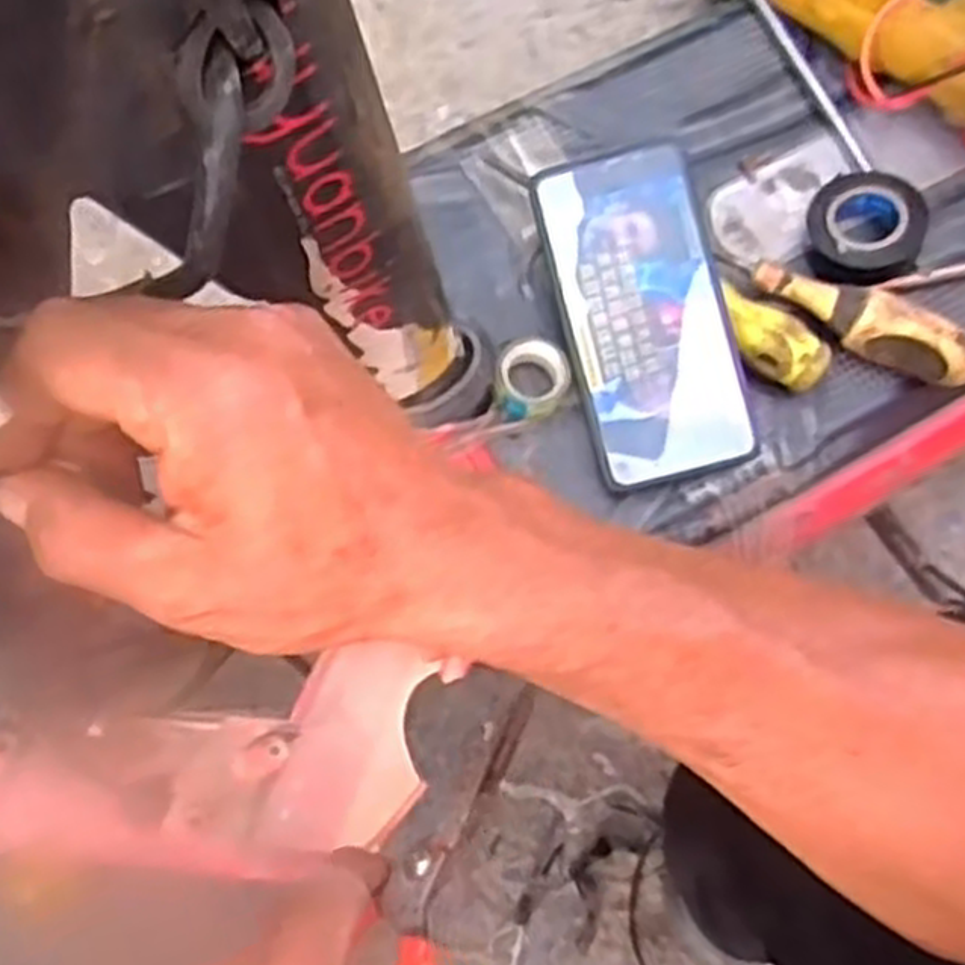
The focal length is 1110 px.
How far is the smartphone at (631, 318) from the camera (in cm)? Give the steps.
Opposite edges: (604, 156), (689, 477)
True size across the line of sight ≈ 16.1 cm
Size in the image = √((689 − 604)² + (477 − 156)²) = 332 px
Distance from the camera = focal length × true size / size in the image = 1110 × 16.1 / 332 = 53.8 cm
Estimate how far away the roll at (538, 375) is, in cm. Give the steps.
Opposite edges: (495, 375), (572, 375)
True size across the line of sight ≈ 3.8 cm
Size in the image = 572 − 495 = 77 px
Distance from the camera = focal length × true size / size in the image = 1110 × 3.8 / 77 = 54.8 cm
